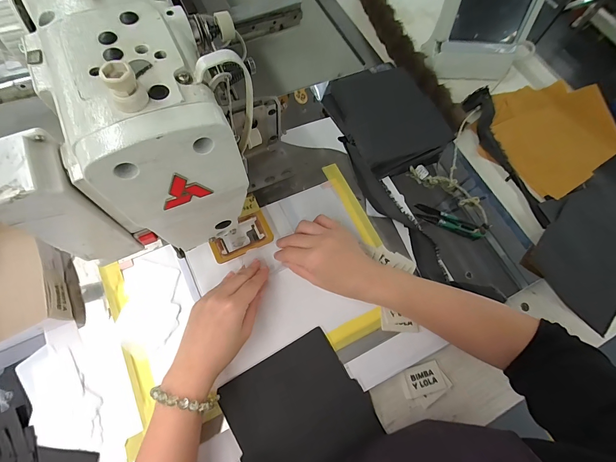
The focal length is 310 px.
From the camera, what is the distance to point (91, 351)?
369 mm

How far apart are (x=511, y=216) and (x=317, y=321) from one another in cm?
34.9

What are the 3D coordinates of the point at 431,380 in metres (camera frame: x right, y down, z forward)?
(0.159, 0.193, 0.399)

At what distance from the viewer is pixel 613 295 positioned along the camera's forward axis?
473 millimetres

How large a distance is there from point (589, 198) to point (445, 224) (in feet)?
0.891

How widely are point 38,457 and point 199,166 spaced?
369 mm

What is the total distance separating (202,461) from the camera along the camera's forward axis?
335 millimetres

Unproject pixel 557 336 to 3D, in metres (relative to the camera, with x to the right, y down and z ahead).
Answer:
(0.266, 0.113, 0.331)

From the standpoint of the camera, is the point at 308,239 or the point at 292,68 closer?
the point at 308,239

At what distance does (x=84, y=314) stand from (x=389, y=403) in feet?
1.301

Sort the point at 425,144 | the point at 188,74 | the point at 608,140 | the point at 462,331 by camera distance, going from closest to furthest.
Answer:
the point at 188,74 → the point at 462,331 → the point at 425,144 → the point at 608,140

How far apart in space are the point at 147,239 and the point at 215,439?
0.236 metres

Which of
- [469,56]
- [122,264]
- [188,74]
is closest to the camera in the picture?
[188,74]

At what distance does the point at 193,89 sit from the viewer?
20.5 cm

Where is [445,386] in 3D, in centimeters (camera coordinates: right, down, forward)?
(17.7, 20.0, 39.9)

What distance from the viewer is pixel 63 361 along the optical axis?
0.364 metres

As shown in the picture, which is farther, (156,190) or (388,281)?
(388,281)

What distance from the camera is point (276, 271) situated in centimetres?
41.4

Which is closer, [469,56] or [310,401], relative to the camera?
[310,401]

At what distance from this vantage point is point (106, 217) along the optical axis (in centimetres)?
23.6

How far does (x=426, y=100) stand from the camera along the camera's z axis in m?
0.510

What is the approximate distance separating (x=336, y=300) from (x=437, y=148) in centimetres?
30.2

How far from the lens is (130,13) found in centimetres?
22.0
